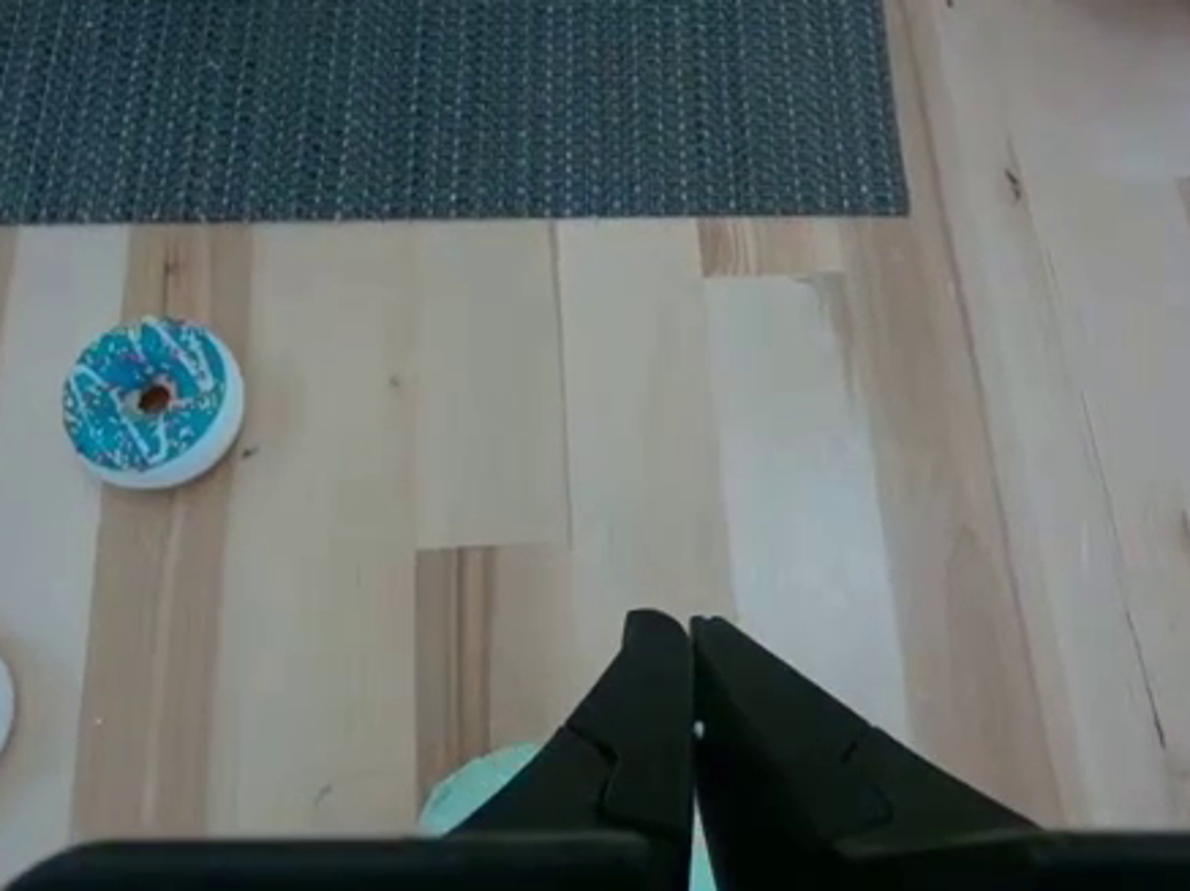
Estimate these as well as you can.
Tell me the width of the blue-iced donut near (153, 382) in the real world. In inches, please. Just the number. 1.8
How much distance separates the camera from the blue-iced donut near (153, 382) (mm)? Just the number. 245
